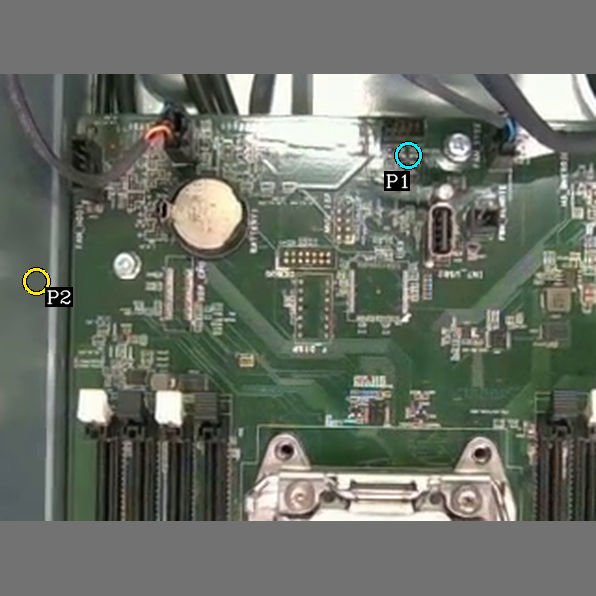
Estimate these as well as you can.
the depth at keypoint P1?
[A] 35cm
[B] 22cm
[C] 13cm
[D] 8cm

[B] 22cm

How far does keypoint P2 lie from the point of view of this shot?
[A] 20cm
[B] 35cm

[A] 20cm

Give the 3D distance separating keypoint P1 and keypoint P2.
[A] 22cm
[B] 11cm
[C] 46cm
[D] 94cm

[B] 11cm

